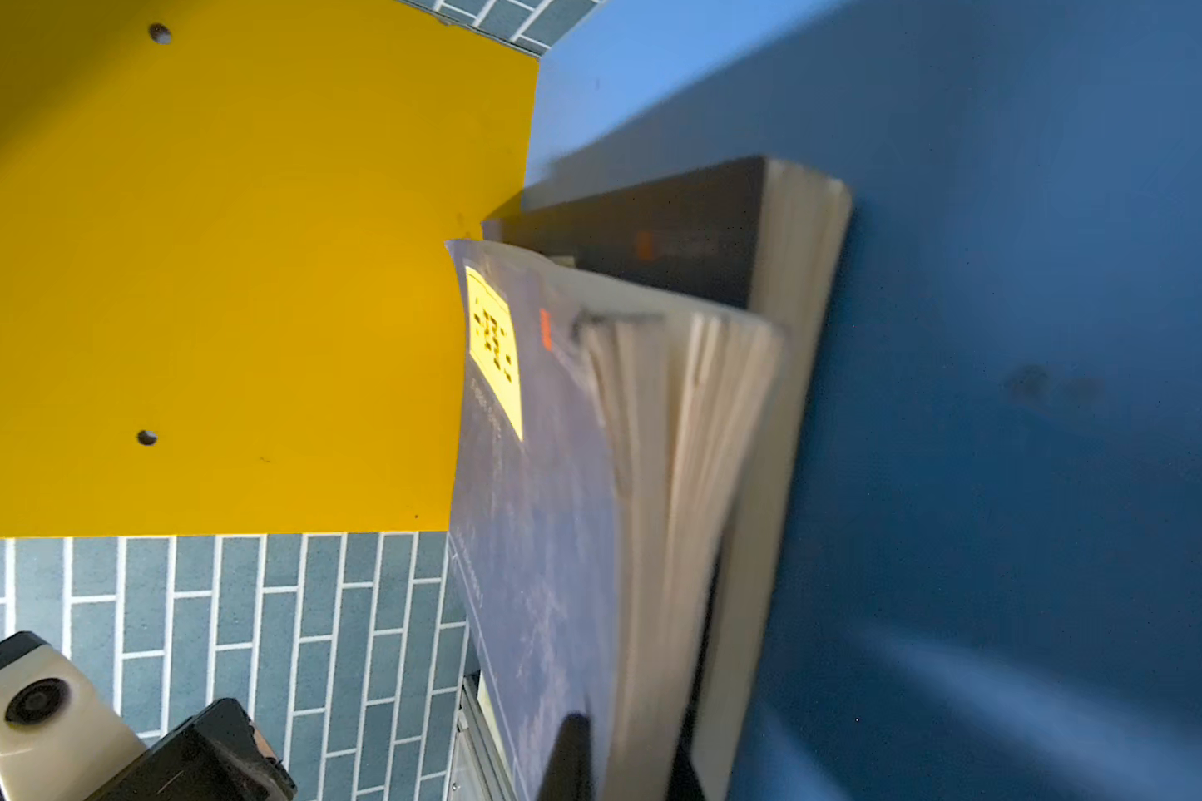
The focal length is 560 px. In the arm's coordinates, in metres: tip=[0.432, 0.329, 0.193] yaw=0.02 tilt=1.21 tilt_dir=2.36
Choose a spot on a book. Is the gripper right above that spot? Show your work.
Book: at (729, 233)
Going straight down, the gripper lands at: (718, 725)
Error right in the image: about 0.031 m
Error up in the image: about 0.075 m
Image right, in the arm's axes = (cos(yaw), sin(yaw)) = (cos(0.02), sin(0.02)) = (1.000, 0.020)
Image up, in the arm's axes = (-sin(yaw), cos(yaw)) = (-0.020, 1.000)
Move = error right * image right + error up * image up = 0.031 * (1.000, 0.020) + 0.075 * (-0.020, 1.000) = (0.029, 0.076) m
New position = tip + move = (0.432, 0.329) + (0.029, 0.076) = (0.461, 0.405) m
Length of the move = sqrt(0.029^2 + 0.076^2) = 0.081 m
Lined up (within 0.02 m)? 0.081 >= 0.02, so no
